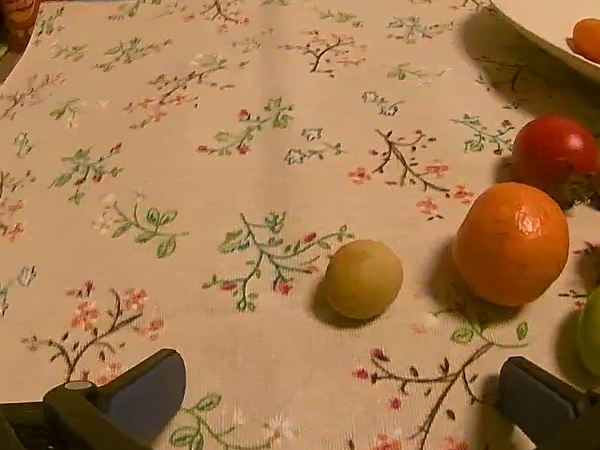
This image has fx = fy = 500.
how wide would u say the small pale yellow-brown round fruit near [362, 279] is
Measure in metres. 0.025 metres
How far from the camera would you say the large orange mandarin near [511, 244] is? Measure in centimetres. 14.8 centimetres
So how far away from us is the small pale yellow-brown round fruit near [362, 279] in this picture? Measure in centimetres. 15.6 centimetres
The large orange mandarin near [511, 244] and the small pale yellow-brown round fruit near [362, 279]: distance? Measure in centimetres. 4.8 centimetres
